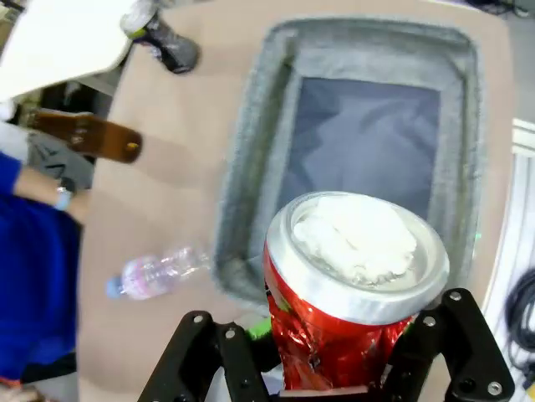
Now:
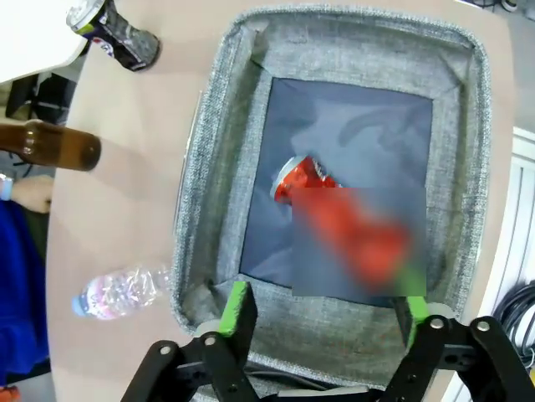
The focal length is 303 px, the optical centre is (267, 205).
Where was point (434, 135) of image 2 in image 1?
[441, 121]
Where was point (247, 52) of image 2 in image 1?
[281, 54]
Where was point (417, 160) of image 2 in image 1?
[427, 143]
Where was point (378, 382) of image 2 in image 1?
hidden
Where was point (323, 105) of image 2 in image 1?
[346, 99]
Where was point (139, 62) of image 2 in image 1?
[180, 66]
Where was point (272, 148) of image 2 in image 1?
[302, 137]
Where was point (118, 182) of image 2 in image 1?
[159, 172]
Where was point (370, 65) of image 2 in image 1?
[385, 65]
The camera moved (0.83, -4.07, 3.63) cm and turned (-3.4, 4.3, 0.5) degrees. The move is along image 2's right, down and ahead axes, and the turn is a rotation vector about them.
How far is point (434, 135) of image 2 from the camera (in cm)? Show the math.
Same point in image 1: (441, 121)
Lens distortion: too large to triangulate
Depth by eye ≈ 24.6 cm
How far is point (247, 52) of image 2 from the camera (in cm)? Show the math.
Same point in image 1: (281, 54)
Lens distortion: too large to triangulate
Depth by eye ≈ 25.1 cm
